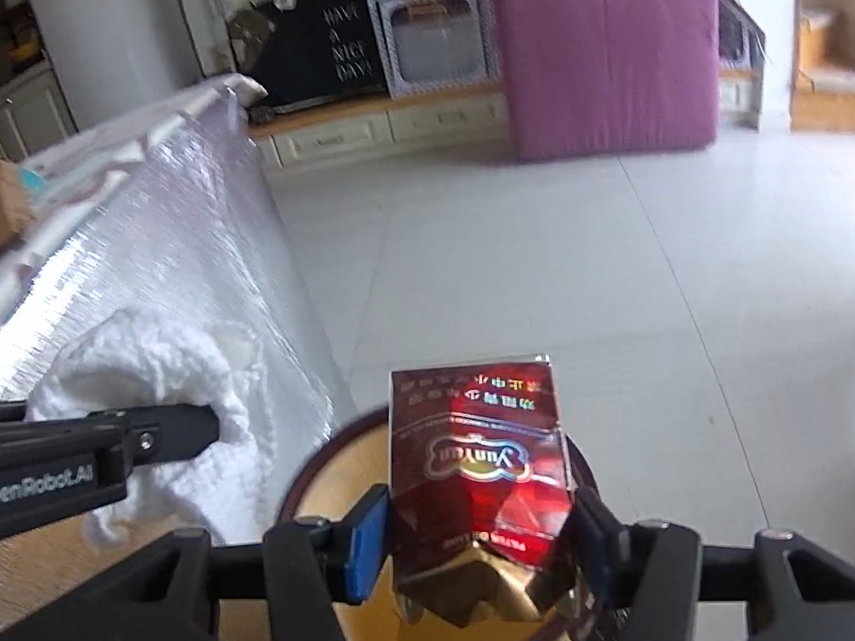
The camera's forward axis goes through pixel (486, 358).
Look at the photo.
Give the wrapper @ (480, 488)'s coordinates in the camera frame, in cm, with axes x right, y down, z forward.
Answer:
(-0.2, 2.9, 12.3)
